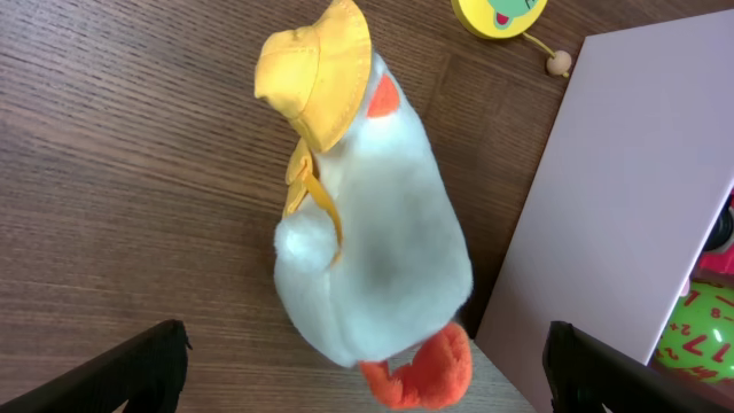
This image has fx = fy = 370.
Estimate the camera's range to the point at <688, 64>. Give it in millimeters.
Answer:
147 mm.
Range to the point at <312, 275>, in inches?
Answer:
4.9 in.
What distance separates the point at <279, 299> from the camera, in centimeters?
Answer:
19.3 cm.
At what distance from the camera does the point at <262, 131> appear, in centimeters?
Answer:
16.9 cm.
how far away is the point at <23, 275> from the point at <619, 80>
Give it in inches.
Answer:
11.0 in.
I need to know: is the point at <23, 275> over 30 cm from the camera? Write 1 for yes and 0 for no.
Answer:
0
